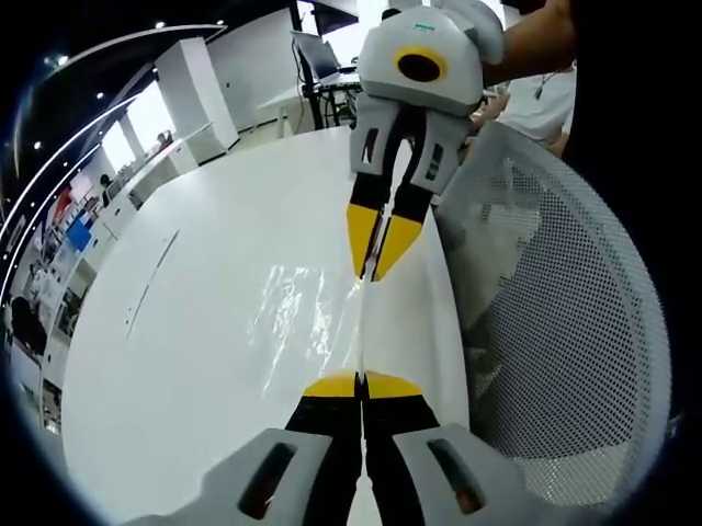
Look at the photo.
Prompt: In terms of distance to the camera, which is greater: pixel (521, 382) or pixel (252, 261)?
Response: pixel (252, 261)

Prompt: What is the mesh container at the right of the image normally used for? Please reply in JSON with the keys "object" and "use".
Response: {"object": "mesh basket", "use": "holding waste or other loose items"}

Prompt: The white table @ (197, 329) — depth? Answer in cm. Leave out the unit.
Response: 27.2

Prompt: how far away is pixel (228, 292) from pixel (252, 261)
Answer in cm. Leave out the unit.
Response: 6.2

Prompt: Could you work out the distance between the white table @ (197, 329) and pixel (521, 382)? Answer in cm. Leave out the unit.
Response: 40.5

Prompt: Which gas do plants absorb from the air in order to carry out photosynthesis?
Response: Carbon dioxide

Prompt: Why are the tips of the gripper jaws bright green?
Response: The tips of the gripper jaws are yellow, not green.

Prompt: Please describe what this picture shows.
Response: A fisheye view shows two grippers with yellow-tipped jaws above a glossy white surface beside a mesh basket, with people and further furniture in a bright room beyond.

